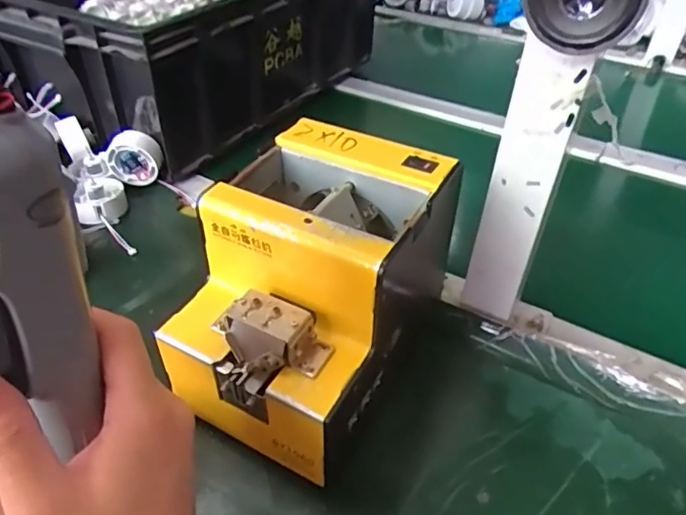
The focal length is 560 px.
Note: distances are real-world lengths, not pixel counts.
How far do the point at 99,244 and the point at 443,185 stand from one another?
0.363 m

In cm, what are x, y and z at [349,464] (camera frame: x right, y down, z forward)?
(0.4, 13.0, 35.1)

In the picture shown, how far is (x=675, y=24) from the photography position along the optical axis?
34.14 inches

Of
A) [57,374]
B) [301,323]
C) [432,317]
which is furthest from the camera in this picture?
[432,317]

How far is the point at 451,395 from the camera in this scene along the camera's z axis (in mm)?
395

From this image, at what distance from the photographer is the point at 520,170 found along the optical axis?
1.215ft

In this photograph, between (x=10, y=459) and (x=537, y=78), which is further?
(x=537, y=78)

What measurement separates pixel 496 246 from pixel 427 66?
721mm

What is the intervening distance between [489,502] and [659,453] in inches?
4.86

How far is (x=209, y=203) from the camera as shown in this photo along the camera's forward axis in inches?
12.86

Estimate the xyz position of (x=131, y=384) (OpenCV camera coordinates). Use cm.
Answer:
(-8.7, 5.2, 22.6)

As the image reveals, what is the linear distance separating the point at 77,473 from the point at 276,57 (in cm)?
59.2

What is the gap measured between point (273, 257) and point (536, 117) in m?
0.181

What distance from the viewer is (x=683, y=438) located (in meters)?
0.378

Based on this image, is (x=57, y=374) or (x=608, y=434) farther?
(x=608, y=434)

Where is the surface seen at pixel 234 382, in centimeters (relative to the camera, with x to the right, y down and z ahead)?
(-6.3, 7.2, 32.0)

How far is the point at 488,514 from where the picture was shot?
336mm

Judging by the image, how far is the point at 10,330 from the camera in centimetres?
19.2

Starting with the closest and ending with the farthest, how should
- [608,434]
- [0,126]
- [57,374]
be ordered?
[0,126] < [57,374] < [608,434]

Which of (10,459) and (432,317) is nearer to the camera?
(10,459)

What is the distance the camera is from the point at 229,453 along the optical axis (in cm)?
36.0

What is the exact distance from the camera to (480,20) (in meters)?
1.114

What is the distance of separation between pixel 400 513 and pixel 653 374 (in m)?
0.206
